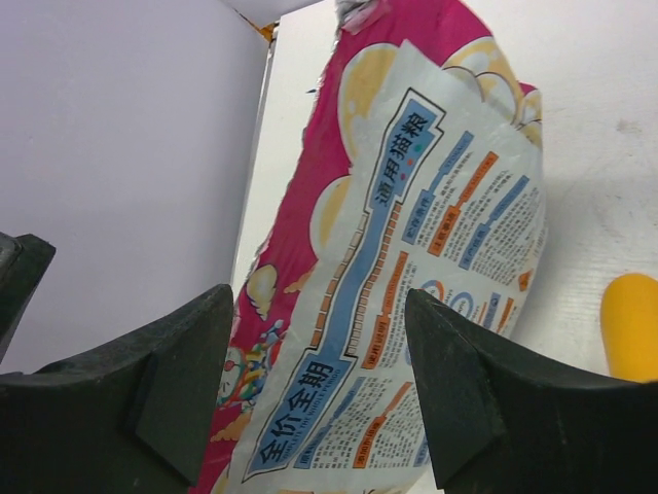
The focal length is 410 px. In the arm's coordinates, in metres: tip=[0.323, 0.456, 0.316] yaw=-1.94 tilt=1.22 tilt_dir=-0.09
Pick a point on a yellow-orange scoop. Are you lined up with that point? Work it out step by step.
Yellow-orange scoop: at (629, 304)
Going straight down, the gripper lands at: (508, 332)
Offset right in the picture ≈ 0.098 m
Offset up in the picture ≈ 0.020 m
Picture right, in the arm's axes = (cos(yaw), sin(yaw)) = (cos(-1.94), sin(-1.94)) = (-0.361, -0.933)
Picture up, in the arm's axes = (-sin(yaw), cos(yaw)) = (0.933, -0.361)
Move = offset right · picture right + offset up · picture up = 0.098 · (-0.361, -0.933) + 0.020 · (0.933, -0.361) = (-0.017, -0.099) m
Target = tip + move = (0.323, 0.456) + (-0.017, -0.099) = (0.306, 0.357) m
Distance to move = √((-0.017)² + (-0.099)²) = 0.100 m
Lined up (within 0.02 m)? 0.100 ≥ 0.02, so no
